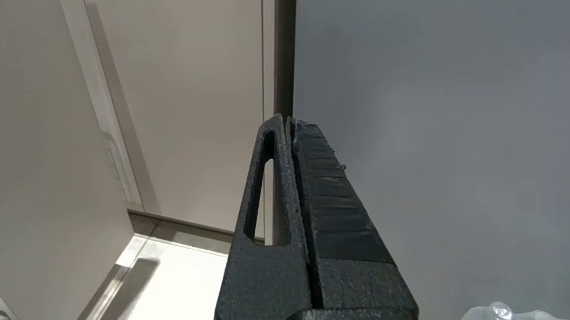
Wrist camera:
> Estimate the distance from the camera to the spot at pixel (25, 43). (in centimetres)
49
> Estimate the distance from the camera to the spot at pixel (402, 38). (in centimetres)
46
> Estimate the distance from the camera to the spot at pixel (333, 39). (in centimetres)
48
> Estimate the distance from the camera to the spot at pixel (51, 299). (in centimetres)
64
> Estimate the distance from the camera to the spot at pixel (127, 229). (in centimetres)
86
> Estimate the distance from the camera to the spot at pixel (484, 21). (in centimetres)
43
